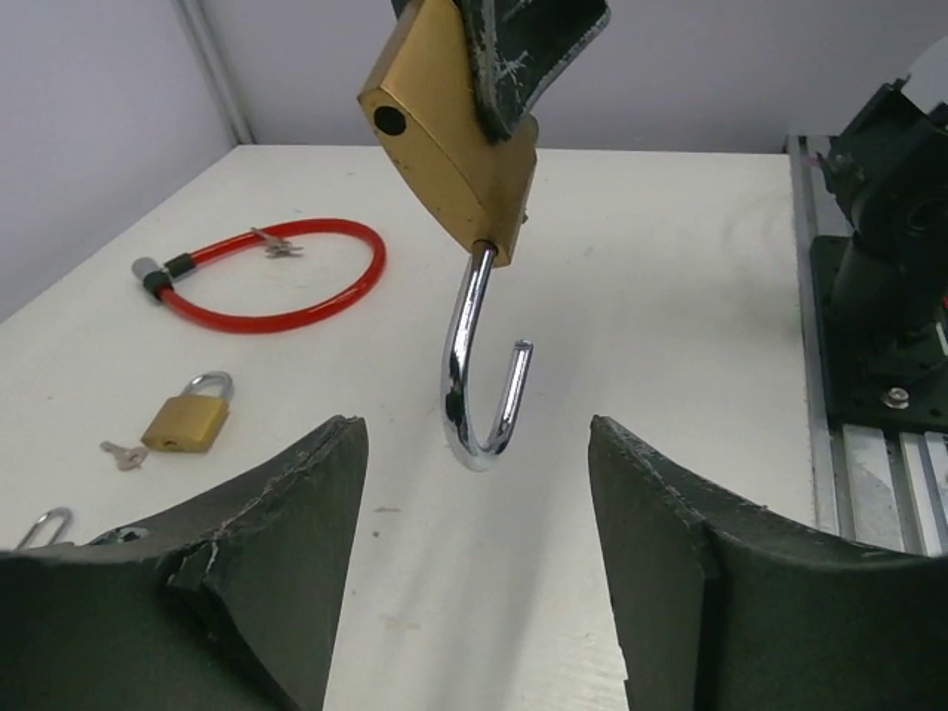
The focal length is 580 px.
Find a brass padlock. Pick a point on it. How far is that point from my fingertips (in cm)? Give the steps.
Where the fingertips would meet: at (475, 432), depth ~ 14.9 cm
Brass padlock: at (471, 181), depth ~ 16.1 cm
Ahead = object depth - fingertip depth = 16.1 - 14.9 = 1.2 cm
Right of the fingertips ~ -0.1 cm
Down from the fingertips ~ -6.8 cm
Straight-line distance = sqrt(ahead**2 + right**2 + down**2) = sqrt(1.2**2 + (-0.1)**2 + (-6.8)**2) = 6.9 cm
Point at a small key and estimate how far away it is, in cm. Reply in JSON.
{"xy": [129, 459], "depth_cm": 40.4}
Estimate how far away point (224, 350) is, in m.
0.481
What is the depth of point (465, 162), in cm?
15.9
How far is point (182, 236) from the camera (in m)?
0.638
